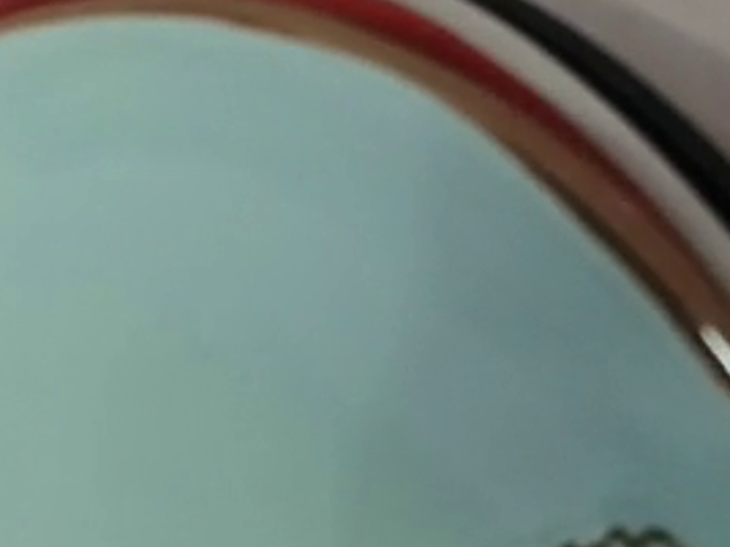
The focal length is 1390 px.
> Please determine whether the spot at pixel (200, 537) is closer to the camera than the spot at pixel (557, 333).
no
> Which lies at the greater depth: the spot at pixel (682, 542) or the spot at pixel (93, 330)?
the spot at pixel (93, 330)
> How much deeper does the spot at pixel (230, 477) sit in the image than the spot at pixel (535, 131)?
3.4 centimetres
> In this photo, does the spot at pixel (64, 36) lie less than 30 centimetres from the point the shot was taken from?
yes
